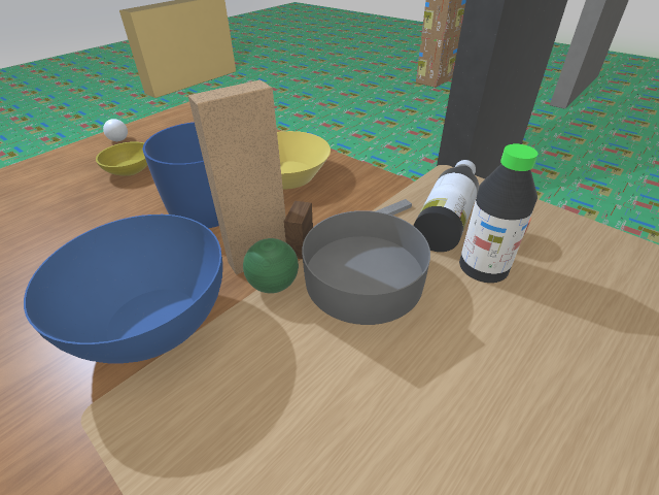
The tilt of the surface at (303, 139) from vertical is 31 degrees.
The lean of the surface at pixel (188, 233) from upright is 13 degrees.
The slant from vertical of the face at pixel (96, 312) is 42 degrees.
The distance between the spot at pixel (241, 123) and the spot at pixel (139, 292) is 8.7 inches.
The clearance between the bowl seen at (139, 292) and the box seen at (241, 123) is 0.8 inches.
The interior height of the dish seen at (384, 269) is 1.5 inches.
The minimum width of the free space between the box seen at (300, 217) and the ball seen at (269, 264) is 0.7 inches.
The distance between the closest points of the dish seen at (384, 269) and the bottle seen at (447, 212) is 0.7 inches.
